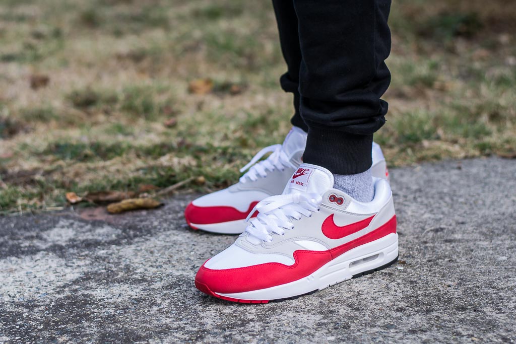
Would you say the elastic ankle cuff at pixel (x=338, y=151) or the nike air max sneaker at pixel (x=257, y=186) is farther from the camera?
=> the nike air max sneaker
From where this photo was taken, how far away is the rubber outsole at pixel (x=224, y=298)?
=> 42.2 inches
Could you tell me how far apart the nike air max sneaker at pixel (x=257, y=186) and the rubber outsole at pixel (x=224, y=298) really are?
=> 10.8 inches
